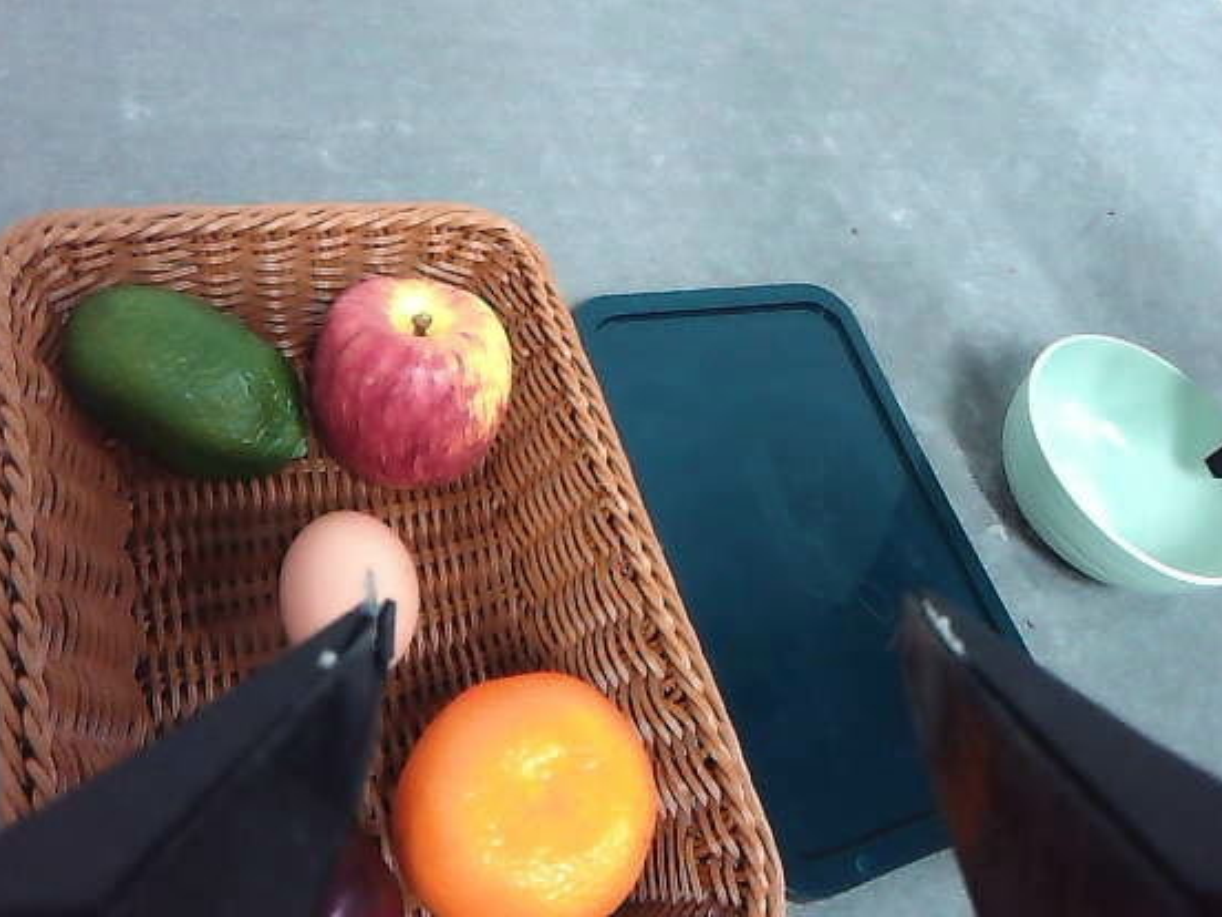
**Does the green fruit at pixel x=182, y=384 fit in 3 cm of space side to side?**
no

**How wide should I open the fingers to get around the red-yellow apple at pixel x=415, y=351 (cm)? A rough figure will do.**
7

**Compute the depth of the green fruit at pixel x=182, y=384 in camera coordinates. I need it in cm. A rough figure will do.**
33

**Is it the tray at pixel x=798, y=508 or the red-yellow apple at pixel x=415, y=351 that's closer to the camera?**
red-yellow apple

